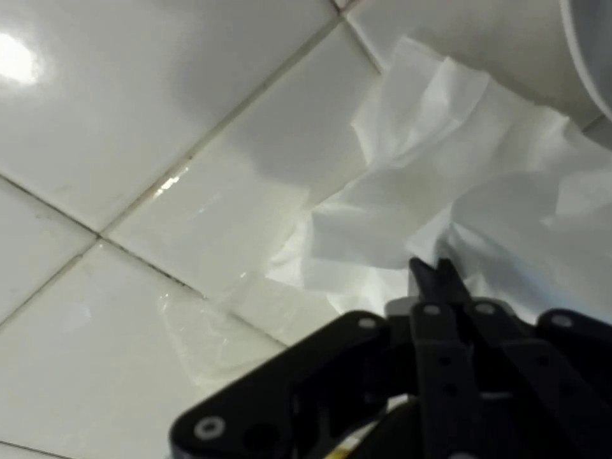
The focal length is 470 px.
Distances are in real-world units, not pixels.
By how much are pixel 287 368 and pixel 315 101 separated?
0.098 m

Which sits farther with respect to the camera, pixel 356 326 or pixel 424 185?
pixel 424 185

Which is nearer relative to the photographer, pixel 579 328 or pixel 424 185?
pixel 579 328

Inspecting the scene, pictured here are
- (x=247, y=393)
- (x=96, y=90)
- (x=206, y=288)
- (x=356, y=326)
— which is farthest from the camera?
(x=206, y=288)

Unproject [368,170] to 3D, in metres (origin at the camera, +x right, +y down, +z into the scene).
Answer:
(0.024, -0.022, 0.175)

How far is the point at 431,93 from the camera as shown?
0.164 metres

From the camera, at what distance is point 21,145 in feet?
0.491

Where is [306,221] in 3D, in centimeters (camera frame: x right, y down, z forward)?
(0.0, -0.3, 18.4)

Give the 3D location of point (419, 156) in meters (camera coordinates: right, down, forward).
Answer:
(0.042, -0.027, 0.169)

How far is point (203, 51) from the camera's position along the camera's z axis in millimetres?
146

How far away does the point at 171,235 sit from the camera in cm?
18.1

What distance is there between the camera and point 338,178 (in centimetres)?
18.5

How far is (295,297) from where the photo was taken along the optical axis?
21.6 cm

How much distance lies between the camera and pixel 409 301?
0.480ft

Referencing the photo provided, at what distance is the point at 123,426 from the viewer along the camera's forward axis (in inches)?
9.27

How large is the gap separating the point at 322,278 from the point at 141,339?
84 millimetres

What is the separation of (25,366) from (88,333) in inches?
1.11

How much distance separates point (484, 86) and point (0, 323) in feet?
0.649

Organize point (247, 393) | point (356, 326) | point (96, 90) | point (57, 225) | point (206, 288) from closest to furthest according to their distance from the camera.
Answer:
point (247, 393) → point (356, 326) → point (96, 90) → point (57, 225) → point (206, 288)

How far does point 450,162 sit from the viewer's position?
0.554 feet

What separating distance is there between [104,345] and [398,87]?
158 mm

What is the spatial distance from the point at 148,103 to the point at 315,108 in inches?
2.15

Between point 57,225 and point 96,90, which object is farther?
point 57,225
